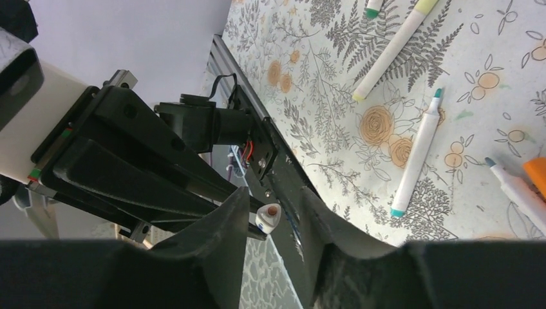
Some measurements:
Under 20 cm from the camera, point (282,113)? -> no
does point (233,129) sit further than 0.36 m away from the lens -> yes
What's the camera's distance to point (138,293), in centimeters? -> 3.4 cm
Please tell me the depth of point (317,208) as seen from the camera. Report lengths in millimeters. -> 105 mm
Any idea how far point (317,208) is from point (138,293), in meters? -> 0.078 m
